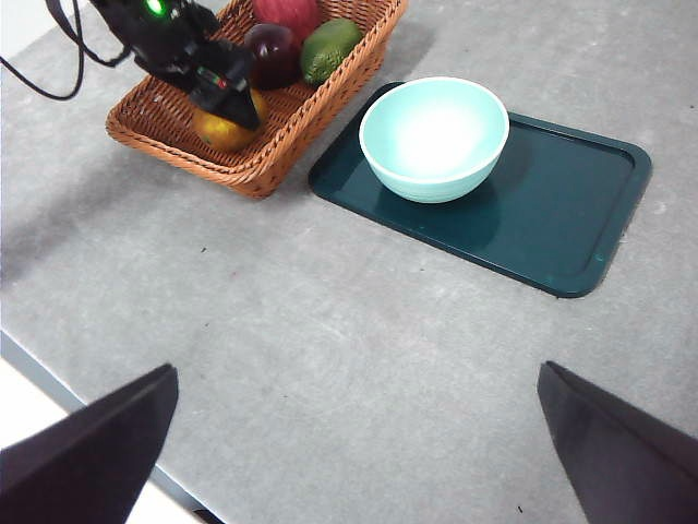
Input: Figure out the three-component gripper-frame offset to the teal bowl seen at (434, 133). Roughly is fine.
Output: 3 in to the right, 1 in up and 14 in forward.
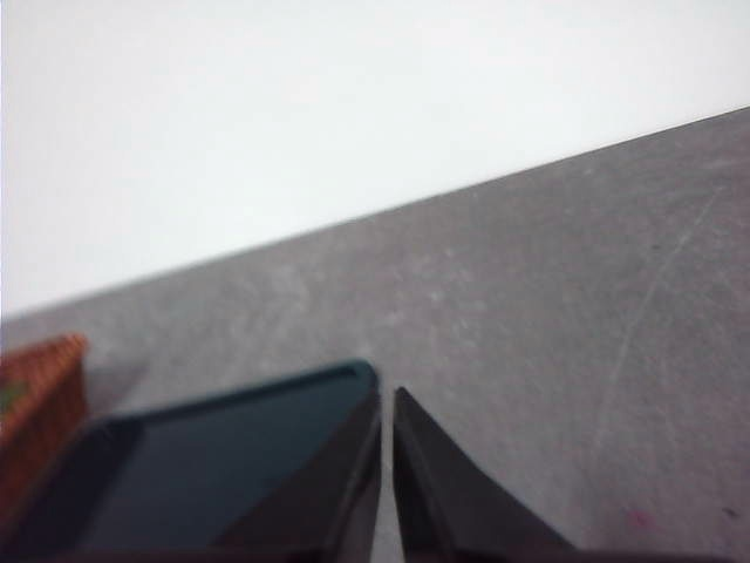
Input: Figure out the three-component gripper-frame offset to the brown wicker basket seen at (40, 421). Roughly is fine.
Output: 11 in to the left, 7 in down and 10 in forward.
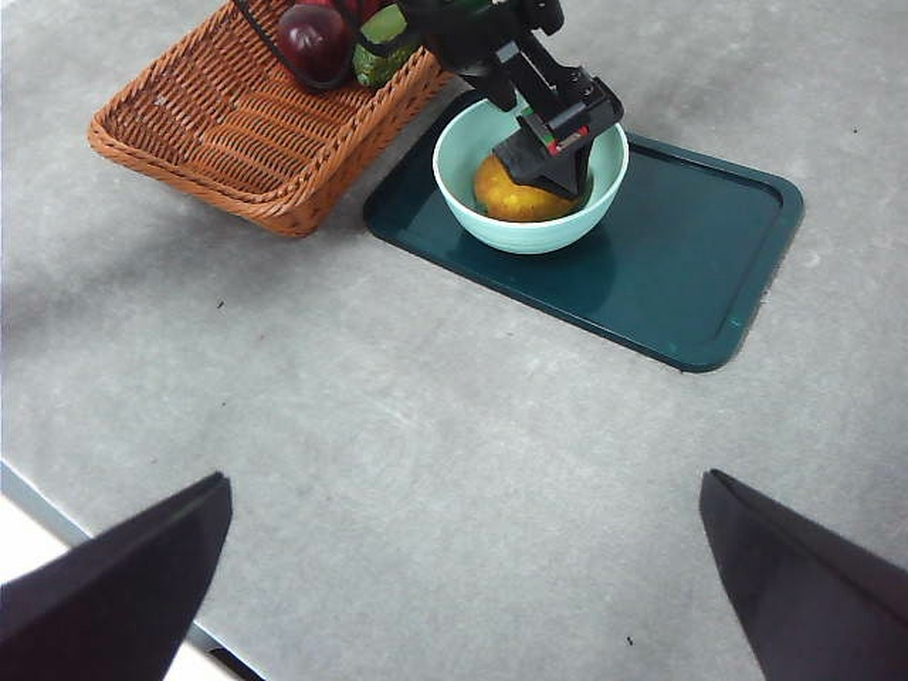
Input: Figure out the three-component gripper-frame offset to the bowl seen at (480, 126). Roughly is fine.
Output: 0 in to the right, 2 in up and 14 in forward.
